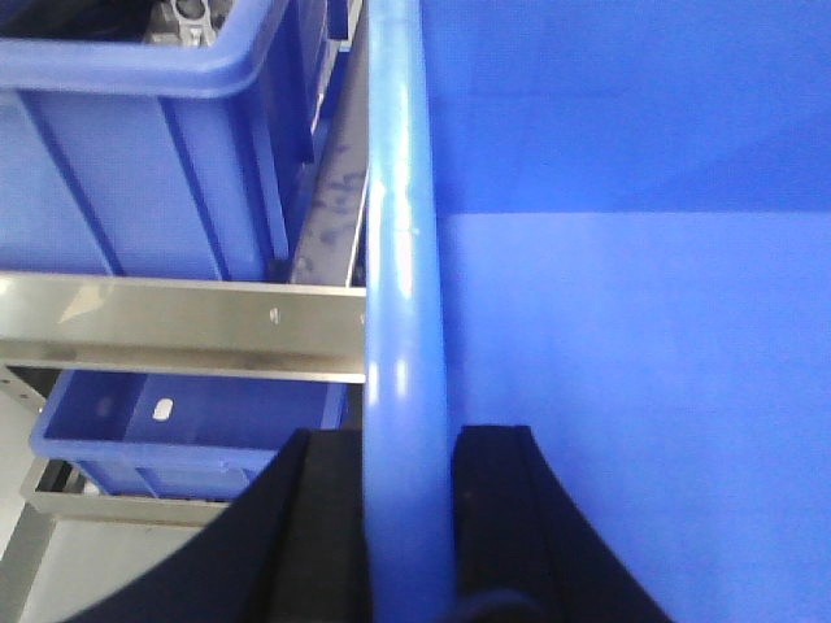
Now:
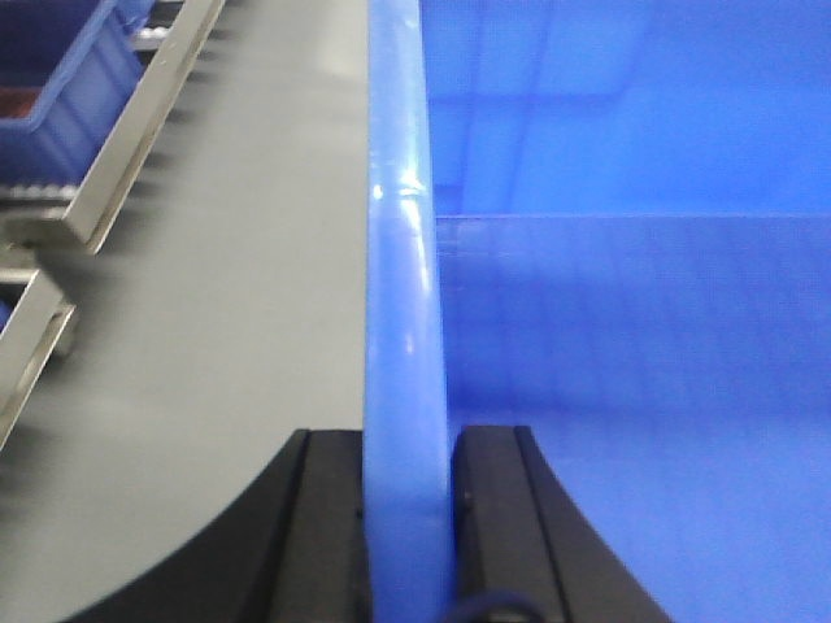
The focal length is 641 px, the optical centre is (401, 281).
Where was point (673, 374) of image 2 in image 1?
[674, 371]
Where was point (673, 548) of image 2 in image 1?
[674, 545]
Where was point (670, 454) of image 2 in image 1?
[671, 451]
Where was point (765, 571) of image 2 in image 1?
[767, 568]
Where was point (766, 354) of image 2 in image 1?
[767, 352]
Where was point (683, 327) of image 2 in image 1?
[684, 324]
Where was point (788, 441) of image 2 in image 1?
[790, 438]
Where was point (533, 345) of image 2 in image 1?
[533, 343]
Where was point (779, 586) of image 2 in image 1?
[781, 583]
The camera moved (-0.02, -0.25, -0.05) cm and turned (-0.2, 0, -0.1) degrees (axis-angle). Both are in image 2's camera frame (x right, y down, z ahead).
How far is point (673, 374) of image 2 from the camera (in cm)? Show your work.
In image 1: (674, 371)
Lens distortion: small
Without the rotation = (674, 371) rotated by (0.2, 0, 0.1) degrees = (674, 369)
Disparity in y = 369 - 374 = -5 px, too small to triangulate
Estimated depth ≈ 30.4 cm
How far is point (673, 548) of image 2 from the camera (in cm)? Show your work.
In image 1: (674, 545)
Lens distortion: small
Without the rotation = (674, 545) rotated by (0.2, 0, 0.1) degrees = (673, 543)
Disparity in y = 543 - 548 = -5 px, too small to triangulate
Estimated depth ≈ 26.1 cm
